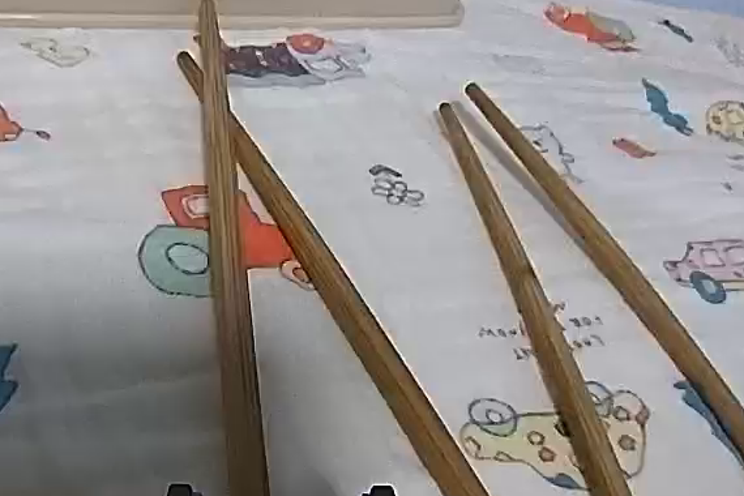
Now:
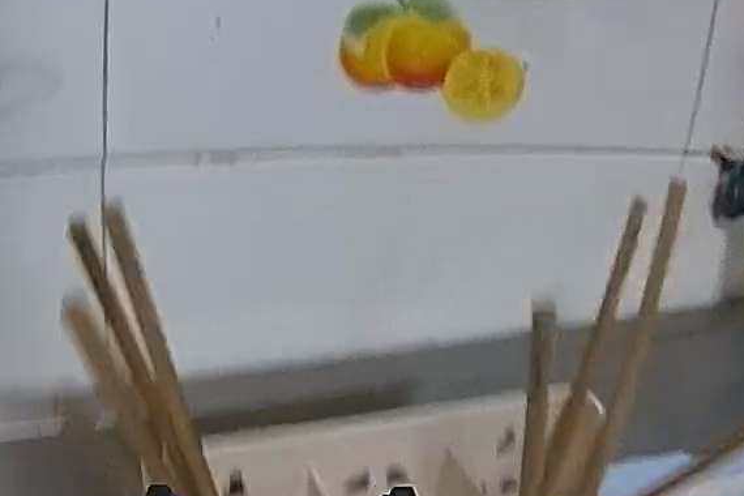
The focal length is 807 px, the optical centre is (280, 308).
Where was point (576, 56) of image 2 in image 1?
out of view
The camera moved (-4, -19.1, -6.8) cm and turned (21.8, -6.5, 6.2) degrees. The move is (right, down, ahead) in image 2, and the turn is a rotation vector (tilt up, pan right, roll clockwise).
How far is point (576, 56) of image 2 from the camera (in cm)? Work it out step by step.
In image 1: out of view, so can't triangulate
Depth ≈ 37.2 cm
